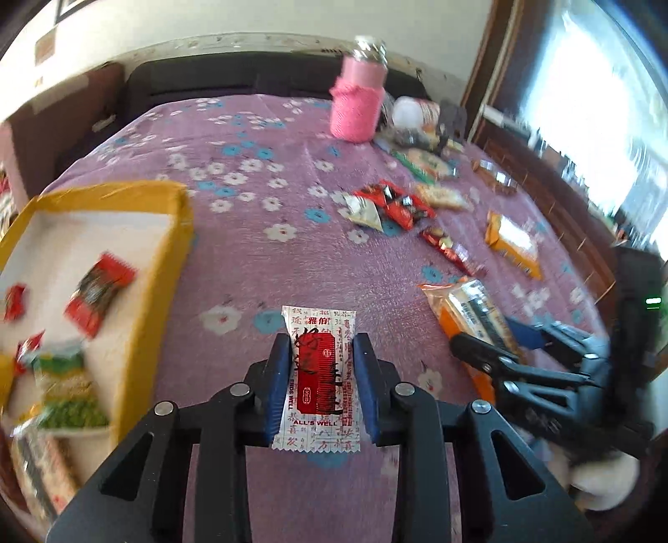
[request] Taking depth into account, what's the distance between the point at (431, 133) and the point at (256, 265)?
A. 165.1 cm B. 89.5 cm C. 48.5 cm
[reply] C. 48.5 cm
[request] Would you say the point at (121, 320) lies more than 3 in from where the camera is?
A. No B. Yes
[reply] B. Yes
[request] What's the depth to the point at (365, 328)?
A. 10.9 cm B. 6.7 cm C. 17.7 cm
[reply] C. 17.7 cm
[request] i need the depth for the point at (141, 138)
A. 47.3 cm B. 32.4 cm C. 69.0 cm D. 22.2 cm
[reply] B. 32.4 cm
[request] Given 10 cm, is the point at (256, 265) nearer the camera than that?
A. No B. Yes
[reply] A. No
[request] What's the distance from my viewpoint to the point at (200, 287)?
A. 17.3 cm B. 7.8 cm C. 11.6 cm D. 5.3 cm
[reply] A. 17.3 cm
